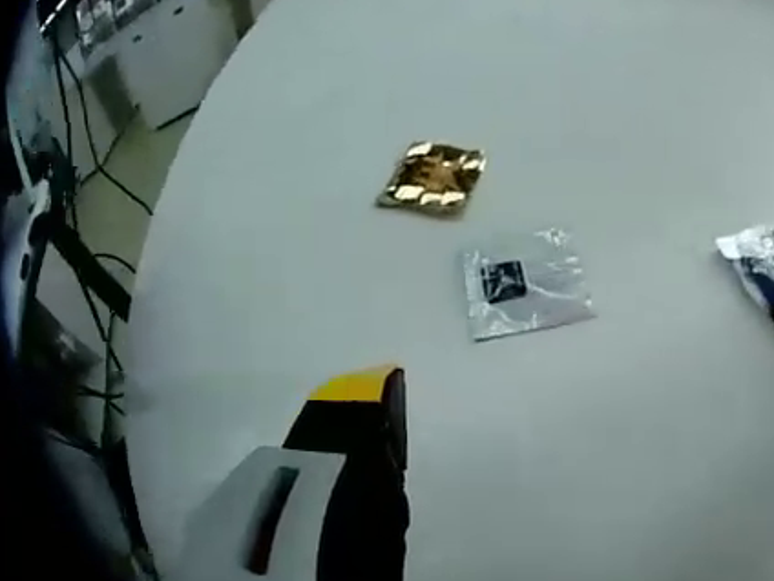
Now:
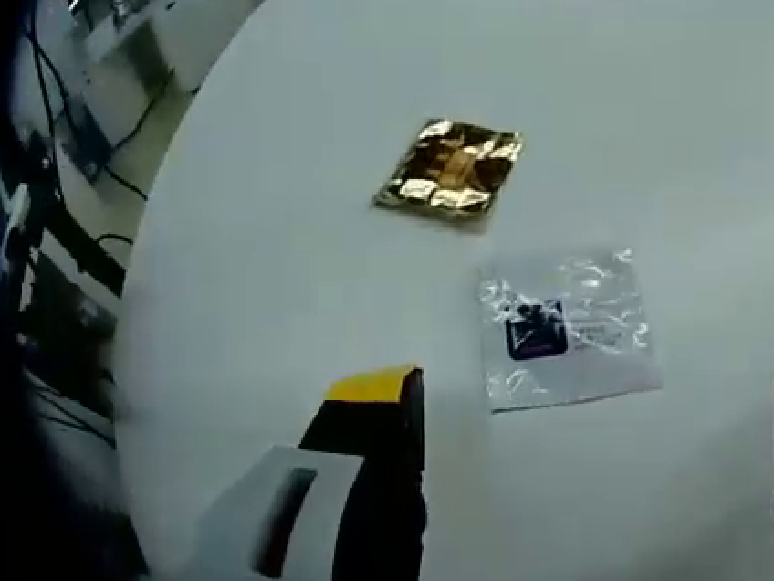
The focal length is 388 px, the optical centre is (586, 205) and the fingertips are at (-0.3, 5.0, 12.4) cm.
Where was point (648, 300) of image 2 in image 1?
[586, 262]
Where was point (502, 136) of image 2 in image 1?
[471, 153]
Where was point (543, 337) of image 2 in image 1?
[508, 286]
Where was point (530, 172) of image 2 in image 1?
[494, 177]
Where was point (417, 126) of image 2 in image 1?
[403, 148]
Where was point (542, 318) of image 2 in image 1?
[508, 274]
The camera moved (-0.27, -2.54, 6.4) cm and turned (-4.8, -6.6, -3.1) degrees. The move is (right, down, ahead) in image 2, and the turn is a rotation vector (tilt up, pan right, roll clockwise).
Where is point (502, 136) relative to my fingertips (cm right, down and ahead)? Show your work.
Match in image 1: (471, 153)
Lens distortion: small
Corrected for the turn = (471, 153) rotated by (4.8, 6.6, 3.1) degrees = (521, 116)
Parallax in y = 116 − 136 = -20 px
Pixels from centre = 116 − 205 = -89 px
Depth = (focal length × move down − pixels from centre × move ahead) / parallax = (388 × (-2.54) − (-89) × 6.4) / (-20) = (-985.52 − (-569.6)) / (-20) = -415.92 / (-20) = 20.8 cm
Right of the camera = (x − centre x) × depth / focal length = (502 − 586) × 20.8 / 388 = -4.5 cm
Down from the camera = (y − centre y) × depth / focal length = (136 − 205) × 20.8 / 388 = -3.7 cm
From the fingertips = (right, down, depth) − fingertips = (-4.5, -3.7, 20.8) − (-0.3, 5.0, 12.4) = (-4.2, -8.7, 8.4) cm
Between the fingers? no
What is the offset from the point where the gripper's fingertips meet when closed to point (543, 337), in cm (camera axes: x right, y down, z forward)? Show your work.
Match in image 1: (508, 286)
Lens distortion: small
Corrected for the turn = (508, 286) rotated by (4.8, 6.6, 3.1) degrees = (551, 249)
Parallax in y = 249 − 337 = -88 px
Pixels from centre = 249 − 205 = 44 px
Depth = (focal length × move down − pixels from centre × move ahead) / parallax = (388 × (-2.54) − 44 × 6.4) / (-88) = (-985.52 − 281.6) / (-88) = -1267.12 / (-88) = 14.4 cm
Right of the camera ≈ -1.7 cm
Down from the camera ≈ 5.1 cm
From the fingertips = (right, down, depth) − fingertips = (-1.7, 5.1, 14.4) − (-0.3, 5.0, 12.4) = (-1.4, 0.1, 2.0) cm
Between the fingers? no
